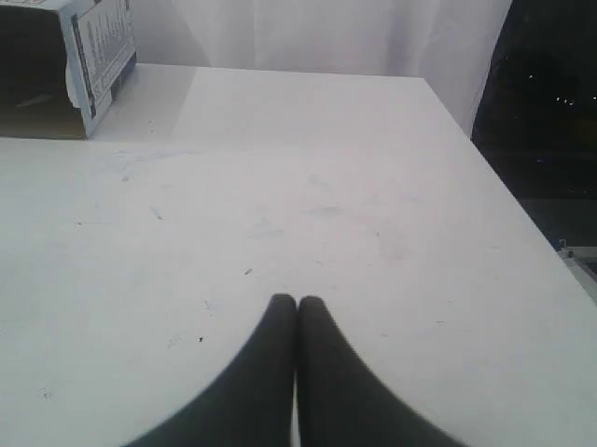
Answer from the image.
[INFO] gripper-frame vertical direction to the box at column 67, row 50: up
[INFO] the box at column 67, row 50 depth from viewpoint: 0.439 metres
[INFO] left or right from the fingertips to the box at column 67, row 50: left
